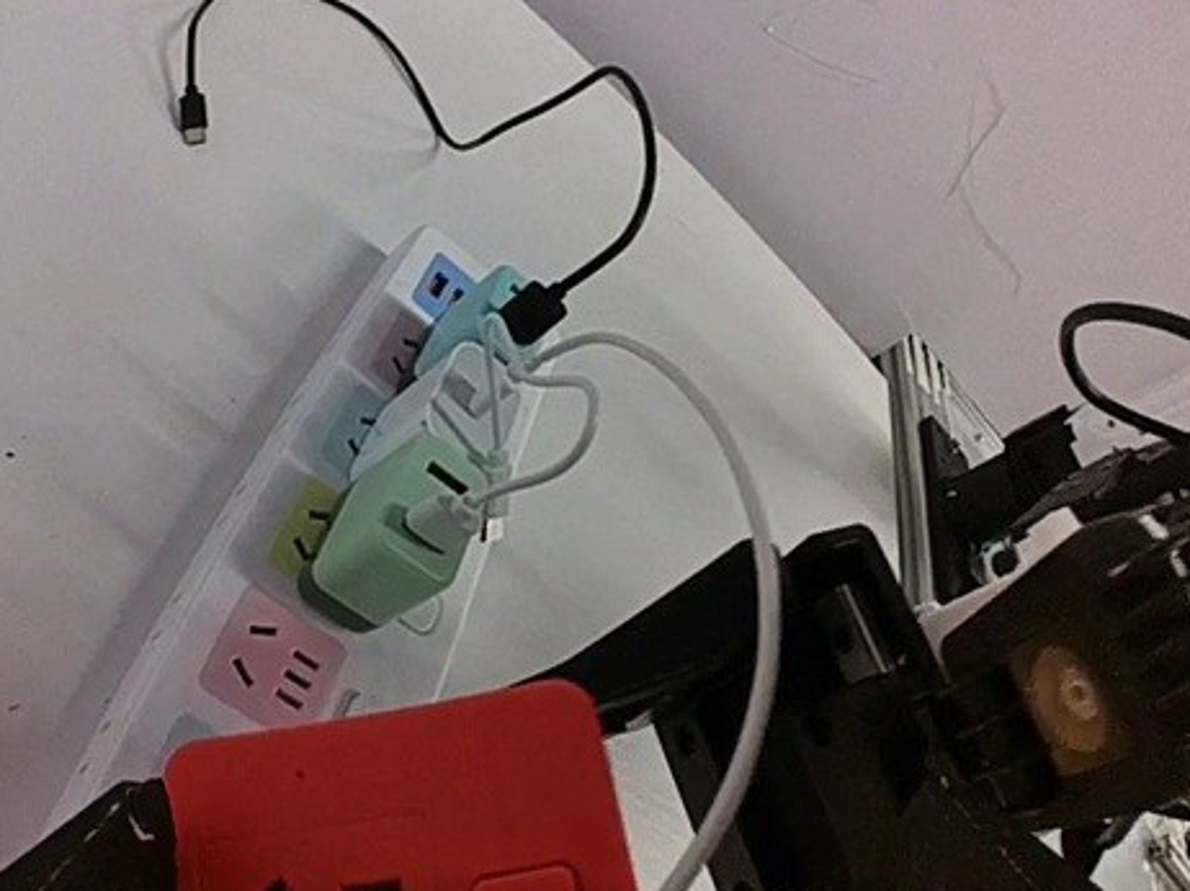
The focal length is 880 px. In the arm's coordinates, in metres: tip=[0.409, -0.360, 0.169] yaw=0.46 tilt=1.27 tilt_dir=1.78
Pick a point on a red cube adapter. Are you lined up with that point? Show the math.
Red cube adapter: at (385, 851)
Spot straight below the gripper: (536, 847)
Error right in the image ≈ -0.013 m
Error up in the image ≈ 0.000 m
Image right, in the arm's axes = (cos(yaw), sin(yaw)) = (cos(0.46), sin(0.46)) = (0.896, 0.444)
Image up, in the arm's axes = (-sin(yaw), cos(yaw)) = (-0.444, 0.896)
Move = error right * image right + error up * image up = -0.013 * (0.896, 0.444) + 0.000 * (-0.444, 0.896) = (-0.012, -0.006) m
Target = tip + move = (0.409, -0.360) + (-0.012, -0.006) = (0.397, -0.366) m
Distance to move = sqrt((-0.012)^2 + (-0.006)^2) = 0.013 m
Lined up (within 0.02 m)? 0.013 < 0.02, so yes
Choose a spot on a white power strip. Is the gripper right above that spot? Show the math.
White power strip: at (269, 657)
Spot straight below the gripper: (536, 847)
Error right in the image ≈ 0.009 m (as if seen from straight overhead; perspective puts the point's pixel left of the landing spot)
Error up in the image ≈ 0.070 m
Image right, in the arm's axes = (cos(yaw), sin(yaw)) = (cos(0.46), sin(0.46)) = (0.896, 0.444)
Image up, in the arm's axes = (-sin(yaw), cos(yaw)) = (-0.444, 0.896)
Move = error right * image right + error up * image up = 0.009 * (0.896, 0.444) + 0.070 * (-0.444, 0.896) = (-0.023, 0.067) m
Target = tip + move = (0.409, -0.360) + (-0.023, 0.067) = (0.386, -0.293) m
Distance to move = sqrt((-0.023)^2 + 0.067^2) = 0.071 m
Lined up (within 0.02 m)? 0.071 >= 0.02, so no
